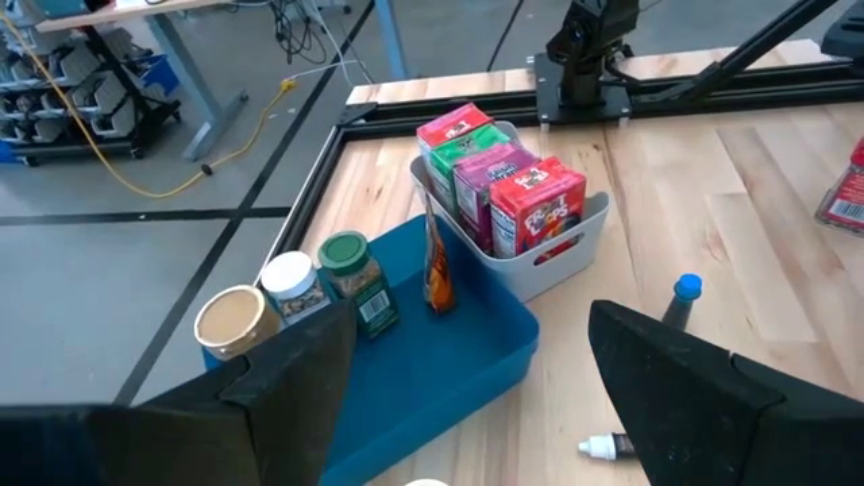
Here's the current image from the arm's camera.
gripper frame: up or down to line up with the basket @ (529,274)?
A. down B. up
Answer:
A. down
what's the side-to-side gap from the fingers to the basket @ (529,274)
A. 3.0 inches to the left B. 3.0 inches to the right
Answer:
B. 3.0 inches to the right
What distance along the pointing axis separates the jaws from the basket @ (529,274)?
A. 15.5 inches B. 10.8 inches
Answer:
B. 10.8 inches
